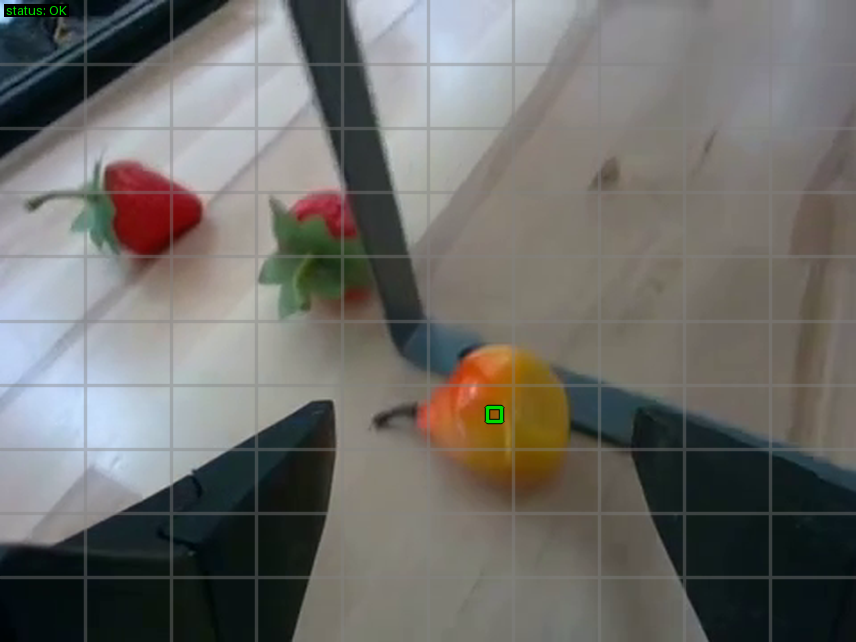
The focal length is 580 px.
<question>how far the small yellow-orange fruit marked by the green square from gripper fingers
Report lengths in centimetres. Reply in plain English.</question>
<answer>Estimated at 1.7 centimeters.</answer>
